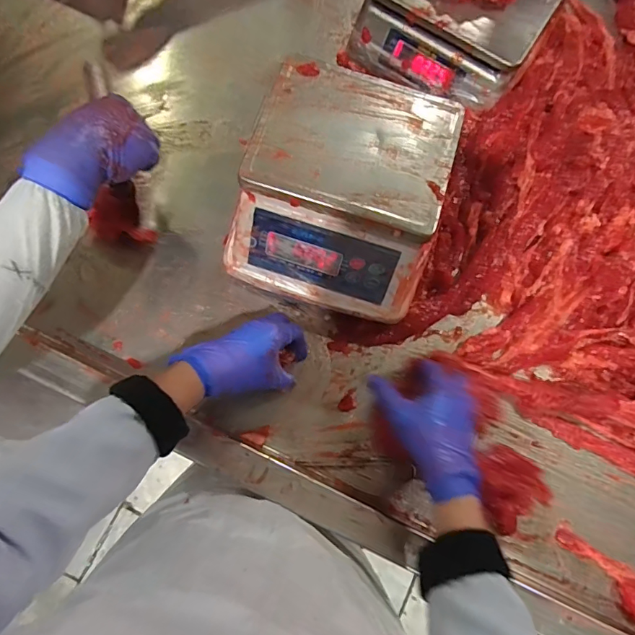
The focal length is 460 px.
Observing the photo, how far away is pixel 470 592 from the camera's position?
1.193ft

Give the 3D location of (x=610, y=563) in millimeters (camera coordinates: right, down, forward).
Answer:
(329, 275, 517)

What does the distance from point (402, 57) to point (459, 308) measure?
35.4 centimetres

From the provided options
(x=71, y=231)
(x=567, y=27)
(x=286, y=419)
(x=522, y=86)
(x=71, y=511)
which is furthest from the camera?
(x=567, y=27)

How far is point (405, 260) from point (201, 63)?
454 millimetres

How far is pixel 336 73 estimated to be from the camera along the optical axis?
20.01 inches

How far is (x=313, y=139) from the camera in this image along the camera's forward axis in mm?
475

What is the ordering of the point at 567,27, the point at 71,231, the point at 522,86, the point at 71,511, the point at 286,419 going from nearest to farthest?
1. the point at 71,511
2. the point at 71,231
3. the point at 286,419
4. the point at 522,86
5. the point at 567,27

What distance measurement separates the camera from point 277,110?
1.580ft

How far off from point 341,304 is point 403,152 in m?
0.179

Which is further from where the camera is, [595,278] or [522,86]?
[522,86]

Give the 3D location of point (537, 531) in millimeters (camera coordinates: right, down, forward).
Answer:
(252, 245, 528)

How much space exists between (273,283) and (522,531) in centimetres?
40.3

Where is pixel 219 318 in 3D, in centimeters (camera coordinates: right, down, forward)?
(-12.2, 0.1, 57.2)

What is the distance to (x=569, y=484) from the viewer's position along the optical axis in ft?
1.805

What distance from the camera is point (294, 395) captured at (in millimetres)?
554

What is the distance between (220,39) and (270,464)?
0.620 m

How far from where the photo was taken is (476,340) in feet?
1.898

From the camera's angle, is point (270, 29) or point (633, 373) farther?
point (270, 29)

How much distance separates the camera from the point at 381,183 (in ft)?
1.534

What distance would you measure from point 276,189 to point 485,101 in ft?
1.150

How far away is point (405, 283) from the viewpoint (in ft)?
1.675

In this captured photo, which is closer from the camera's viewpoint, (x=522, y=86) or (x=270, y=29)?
(x=522, y=86)
